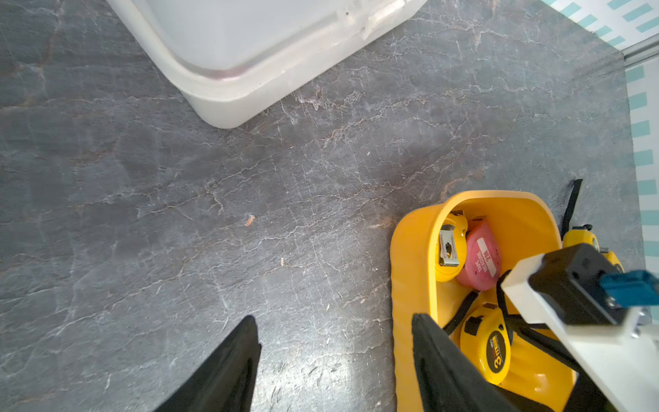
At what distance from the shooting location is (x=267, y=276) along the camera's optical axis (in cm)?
17.7

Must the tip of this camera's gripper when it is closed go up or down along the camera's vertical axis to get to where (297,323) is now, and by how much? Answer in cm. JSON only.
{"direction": "down", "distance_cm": 4.1}

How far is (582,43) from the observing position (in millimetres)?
414

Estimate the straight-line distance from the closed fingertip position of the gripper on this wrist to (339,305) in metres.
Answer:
0.107

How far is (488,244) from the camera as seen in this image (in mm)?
238

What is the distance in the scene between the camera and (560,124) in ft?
1.182

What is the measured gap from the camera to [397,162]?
0.233m

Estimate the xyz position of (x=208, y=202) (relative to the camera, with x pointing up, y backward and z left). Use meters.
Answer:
(-0.002, -0.165, 0.089)

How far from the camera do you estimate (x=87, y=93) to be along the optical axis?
0.474 ft

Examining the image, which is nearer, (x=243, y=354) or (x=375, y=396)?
(x=243, y=354)

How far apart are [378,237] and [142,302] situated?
0.181 m

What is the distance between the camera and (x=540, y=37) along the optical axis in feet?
1.178

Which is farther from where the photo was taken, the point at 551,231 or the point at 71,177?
the point at 551,231

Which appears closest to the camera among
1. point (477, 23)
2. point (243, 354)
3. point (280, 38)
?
point (243, 354)

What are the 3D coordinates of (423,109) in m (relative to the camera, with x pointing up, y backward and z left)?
(0.092, -0.251, -0.099)

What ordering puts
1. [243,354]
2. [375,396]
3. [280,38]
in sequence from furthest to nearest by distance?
[375,396]
[280,38]
[243,354]

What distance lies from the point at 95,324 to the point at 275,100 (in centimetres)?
17.6

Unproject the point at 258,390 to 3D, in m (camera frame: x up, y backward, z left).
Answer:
(-0.130, -0.168, 0.054)

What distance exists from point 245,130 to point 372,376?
223 mm

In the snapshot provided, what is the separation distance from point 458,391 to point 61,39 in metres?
0.258

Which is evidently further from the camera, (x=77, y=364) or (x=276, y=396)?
(x=276, y=396)

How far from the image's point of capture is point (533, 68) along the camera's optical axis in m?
0.344

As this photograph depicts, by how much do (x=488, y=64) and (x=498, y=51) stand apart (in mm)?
31

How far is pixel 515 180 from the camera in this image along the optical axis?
30.4cm

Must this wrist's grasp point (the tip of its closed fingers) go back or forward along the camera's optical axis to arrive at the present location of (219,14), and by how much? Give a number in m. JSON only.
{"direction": "back", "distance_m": 0.019}

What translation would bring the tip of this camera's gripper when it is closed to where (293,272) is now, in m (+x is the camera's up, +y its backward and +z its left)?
(-0.004, -0.089, 0.031)

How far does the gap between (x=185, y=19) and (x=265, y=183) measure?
113 mm
